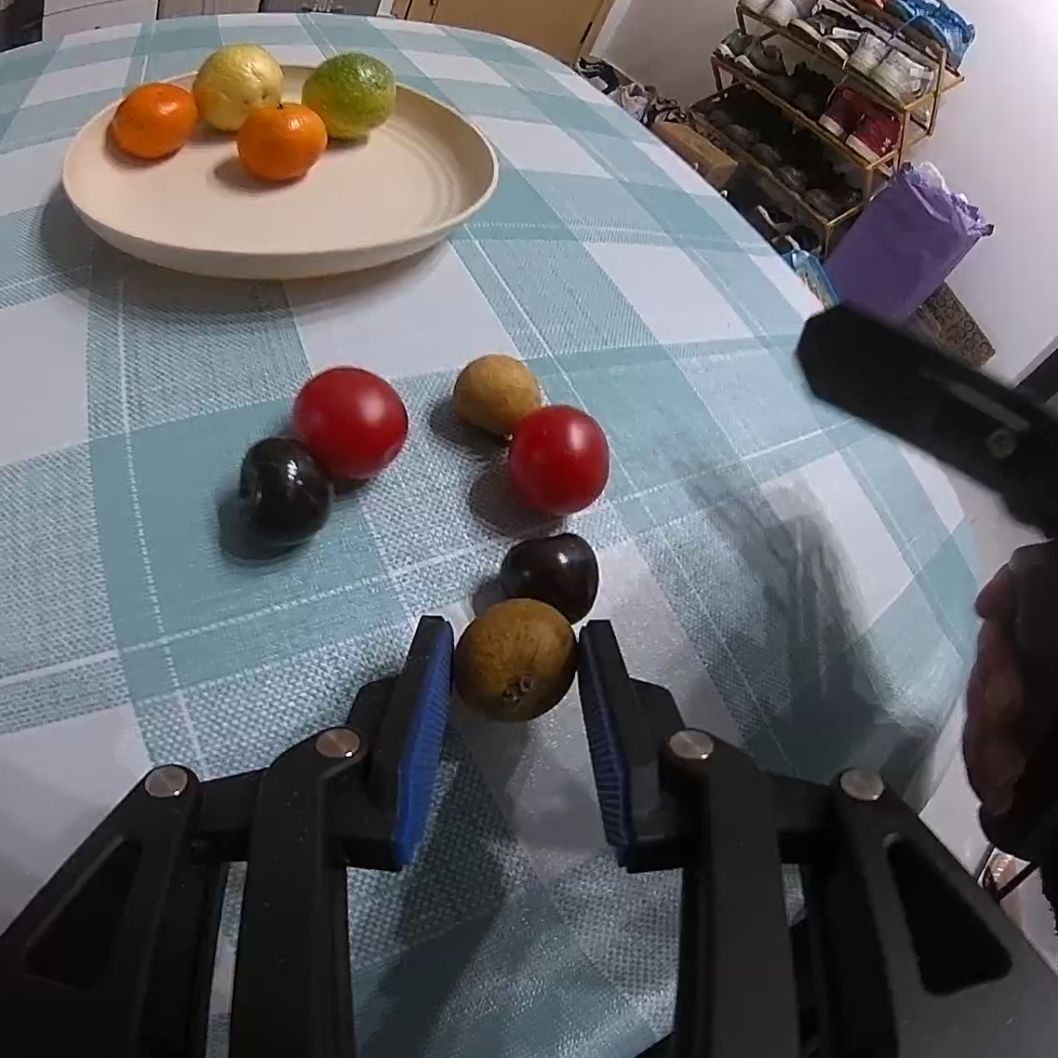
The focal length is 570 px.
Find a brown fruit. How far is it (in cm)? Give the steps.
Pixel: (517, 652)
Edge pixels: (514, 599), (514, 721)
Size in the image = 721 − 599 = 122 px
Real size ≈ 2.7 cm
Distance from the camera = focal length × real size / size in the image = 570 × 2.7 / 122 = 12.6 cm
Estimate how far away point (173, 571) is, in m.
0.135
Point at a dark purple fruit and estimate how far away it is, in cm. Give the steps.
Pixel: (554, 572)
Edge pixels: (508, 552), (597, 588)
Size in the image = √((597 − 508)² + (588 − 552)²) = 96 px
Real size ≈ 2.6 cm
Distance from the camera = focal length × real size / size in the image = 570 × 2.6 / 96 = 15.4 cm
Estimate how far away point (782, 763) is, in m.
0.167
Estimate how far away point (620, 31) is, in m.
2.134
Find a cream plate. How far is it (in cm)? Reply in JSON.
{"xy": [382, 199], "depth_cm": 24.8}
